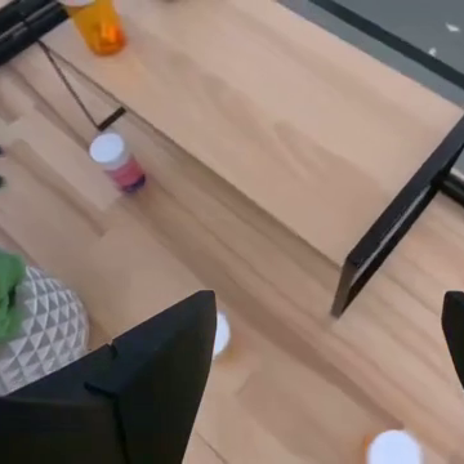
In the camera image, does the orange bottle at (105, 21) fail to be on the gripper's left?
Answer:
no
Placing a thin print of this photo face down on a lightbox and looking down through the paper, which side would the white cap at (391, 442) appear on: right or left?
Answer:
left
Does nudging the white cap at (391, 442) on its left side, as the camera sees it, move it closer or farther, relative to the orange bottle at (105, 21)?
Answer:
farther
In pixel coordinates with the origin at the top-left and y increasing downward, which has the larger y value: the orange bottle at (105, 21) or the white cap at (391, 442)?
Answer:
the white cap
